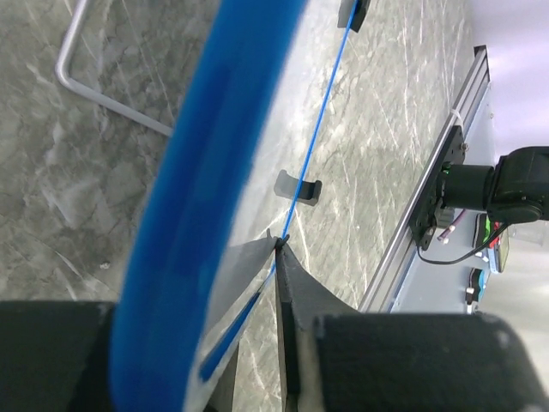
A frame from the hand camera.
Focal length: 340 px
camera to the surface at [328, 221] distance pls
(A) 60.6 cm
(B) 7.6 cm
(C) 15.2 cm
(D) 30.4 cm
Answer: (D) 30.4 cm
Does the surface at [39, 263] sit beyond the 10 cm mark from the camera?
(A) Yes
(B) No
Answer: (A) Yes
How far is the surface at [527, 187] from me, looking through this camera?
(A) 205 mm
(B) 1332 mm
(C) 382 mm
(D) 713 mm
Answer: (C) 382 mm
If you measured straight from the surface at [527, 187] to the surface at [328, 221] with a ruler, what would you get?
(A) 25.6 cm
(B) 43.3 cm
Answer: (A) 25.6 cm
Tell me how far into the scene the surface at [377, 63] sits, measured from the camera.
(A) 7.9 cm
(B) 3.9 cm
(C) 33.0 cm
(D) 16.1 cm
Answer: (C) 33.0 cm
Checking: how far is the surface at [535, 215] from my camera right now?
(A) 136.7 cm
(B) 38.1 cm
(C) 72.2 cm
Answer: (B) 38.1 cm
